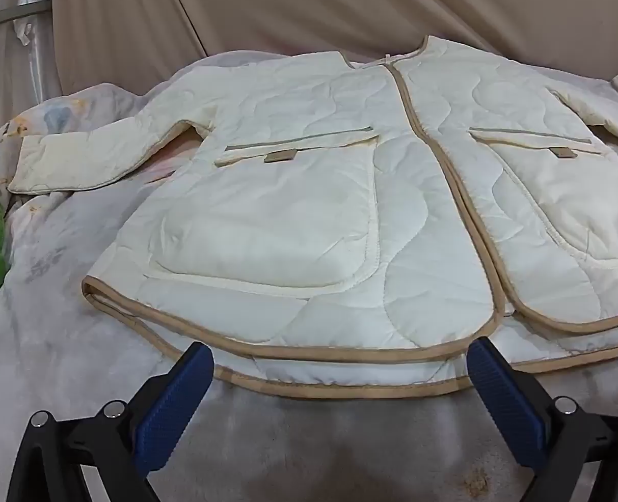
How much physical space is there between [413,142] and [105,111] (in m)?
0.60

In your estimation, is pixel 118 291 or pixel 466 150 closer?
pixel 118 291

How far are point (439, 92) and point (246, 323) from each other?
0.37 metres

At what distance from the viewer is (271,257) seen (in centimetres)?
16.6

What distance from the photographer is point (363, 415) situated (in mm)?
120

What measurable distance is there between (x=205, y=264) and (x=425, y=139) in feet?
0.74

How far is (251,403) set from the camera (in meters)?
0.13

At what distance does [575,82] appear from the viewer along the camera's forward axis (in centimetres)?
37.8

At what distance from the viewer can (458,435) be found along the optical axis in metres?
0.10

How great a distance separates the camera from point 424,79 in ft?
1.19

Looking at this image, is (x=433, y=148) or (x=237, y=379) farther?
(x=433, y=148)

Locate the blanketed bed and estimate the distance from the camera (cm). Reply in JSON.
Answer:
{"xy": [339, 469], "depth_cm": 10.2}

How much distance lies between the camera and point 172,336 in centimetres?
15.3

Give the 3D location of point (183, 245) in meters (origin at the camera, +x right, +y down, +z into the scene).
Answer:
(-0.079, -0.003, 0.186)

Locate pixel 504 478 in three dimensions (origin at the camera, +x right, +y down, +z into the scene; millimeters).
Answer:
(74, 91, 80)

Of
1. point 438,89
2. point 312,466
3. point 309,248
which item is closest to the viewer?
point 312,466

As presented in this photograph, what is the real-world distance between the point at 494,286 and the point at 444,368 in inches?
2.01

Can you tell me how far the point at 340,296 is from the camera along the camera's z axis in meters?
0.14
